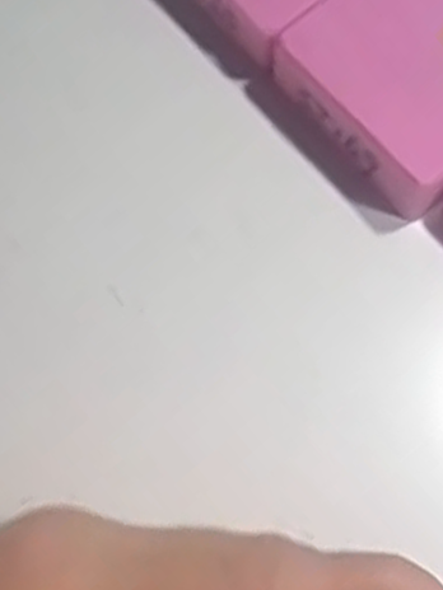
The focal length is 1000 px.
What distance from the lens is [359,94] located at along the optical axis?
261mm

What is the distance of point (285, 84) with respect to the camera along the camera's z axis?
10.75 inches

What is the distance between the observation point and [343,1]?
268 mm

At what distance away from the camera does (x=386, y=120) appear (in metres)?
0.26

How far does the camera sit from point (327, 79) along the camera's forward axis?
26.2 cm

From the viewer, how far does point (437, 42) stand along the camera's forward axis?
0.27m
